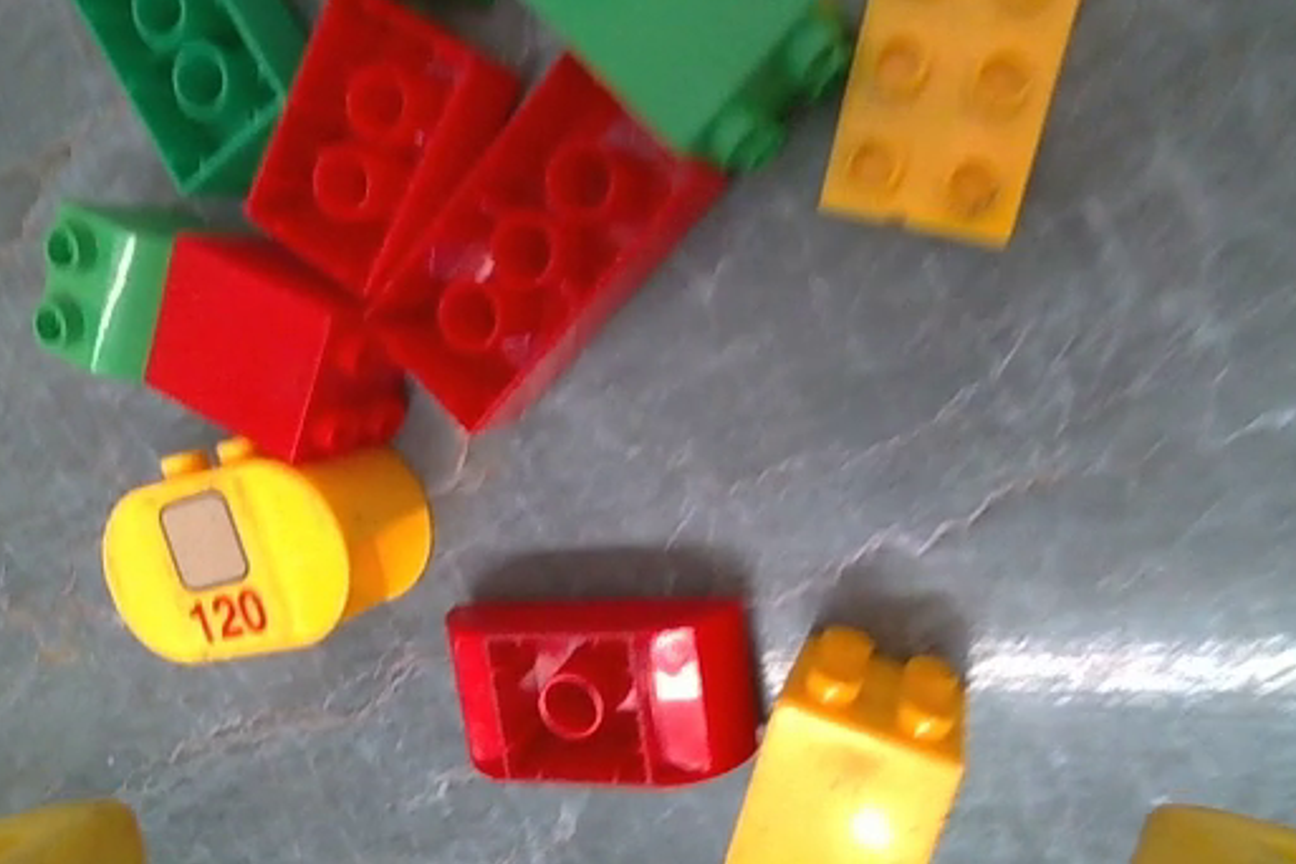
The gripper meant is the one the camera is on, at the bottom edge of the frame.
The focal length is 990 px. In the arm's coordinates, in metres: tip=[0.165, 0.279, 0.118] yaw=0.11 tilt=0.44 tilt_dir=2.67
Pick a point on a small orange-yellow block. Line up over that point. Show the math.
Small orange-yellow block: pixel (850, 781)
Going straight down, the gripper lands at: (841, 557)
Gap right in the image ≈ 0.009 m
Gap up in the image ≈ -0.029 m
Image right, in the arm's axes = (cos(yaw), sin(yaw)) = (cos(0.11), sin(0.11)) = (0.994, 0.110)
Image up, in the arm's axes = (-sin(yaw), cos(yaw)) = (-0.110, 0.994)
Move = gap right × image right + gap up × image up = 0.009 × (0.994, 0.110) + (-0.029) × (-0.110, 0.994) = (0.012, -0.028) m
New position = tip + move = (0.165, 0.279) + (0.012, -0.028) = (0.177, 0.251) m
Length of the move = √(0.012² + (-0.028)²) = 0.030 m
Lined up already (within 0.02 m)? 0.030 ≥ 0.02, so no
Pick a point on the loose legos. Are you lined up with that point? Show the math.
Loose legos: pixel (481, 264)
Going straight down, the gripper lands at: (841, 557)
Gap right in the image ≈ -0.064 m
Gap up in the image ≈ 0.054 m
Image right, in the arm's axes = (cos(yaw), sin(yaw)) = (cos(0.11), sin(0.11)) = (0.994, 0.110)
Image up, in the arm's axes = (-sin(yaw), cos(yaw)) = (-0.110, 0.994)
Move = gap right × image right + gap up × image up = -0.064 × (0.994, 0.110) + 0.054 × (-0.110, 0.994) = (-0.070, 0.047) m
New position = tip + move = (0.165, 0.279) + (-0.070, 0.047) = (0.095, 0.326) m
Length of the move = √((-0.070)² + 0.047²) = 0.084 m
Lined up (within 0.02 m)? 0.084 ≥ 0.02, so no
